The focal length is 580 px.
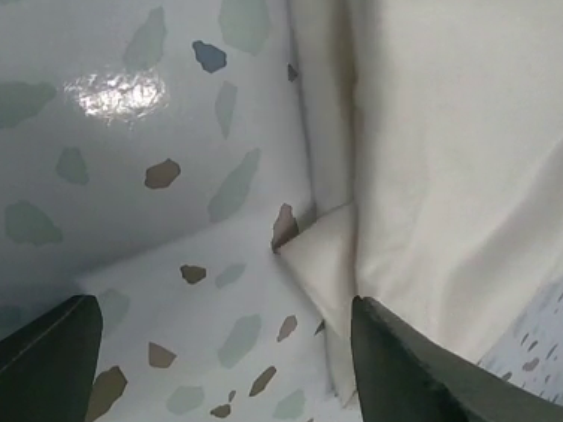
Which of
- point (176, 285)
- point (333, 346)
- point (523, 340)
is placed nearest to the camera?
point (176, 285)

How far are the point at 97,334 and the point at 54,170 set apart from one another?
0.139 ft

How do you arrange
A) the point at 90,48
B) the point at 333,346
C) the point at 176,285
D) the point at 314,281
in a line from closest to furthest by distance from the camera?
the point at 90,48 → the point at 176,285 → the point at 314,281 → the point at 333,346

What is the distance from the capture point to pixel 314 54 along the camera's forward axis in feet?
0.53

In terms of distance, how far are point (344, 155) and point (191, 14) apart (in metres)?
0.07

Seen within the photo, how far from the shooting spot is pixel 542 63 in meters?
0.20

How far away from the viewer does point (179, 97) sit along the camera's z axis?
5.55 inches

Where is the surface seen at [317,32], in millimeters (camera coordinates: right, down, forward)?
(9, -48, 157)

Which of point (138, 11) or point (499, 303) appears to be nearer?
point (138, 11)

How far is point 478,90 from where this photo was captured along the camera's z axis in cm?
18.7

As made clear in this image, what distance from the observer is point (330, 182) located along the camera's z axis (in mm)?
186

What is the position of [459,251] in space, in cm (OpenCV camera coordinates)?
(6.7, 1.5, 22.2)

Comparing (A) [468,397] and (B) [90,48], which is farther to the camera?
(B) [90,48]

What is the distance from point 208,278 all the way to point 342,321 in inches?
2.22

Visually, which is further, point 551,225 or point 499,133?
point 551,225

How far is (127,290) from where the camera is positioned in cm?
15.5

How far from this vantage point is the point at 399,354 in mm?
103

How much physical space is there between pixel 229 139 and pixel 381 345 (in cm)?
7.1

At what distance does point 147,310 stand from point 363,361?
2.56 inches

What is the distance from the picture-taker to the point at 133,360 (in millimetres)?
167

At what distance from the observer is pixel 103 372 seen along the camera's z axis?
16.1 centimetres

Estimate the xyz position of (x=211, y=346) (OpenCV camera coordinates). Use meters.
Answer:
(-0.023, 0.044, 0.188)

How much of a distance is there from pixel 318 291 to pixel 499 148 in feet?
0.27
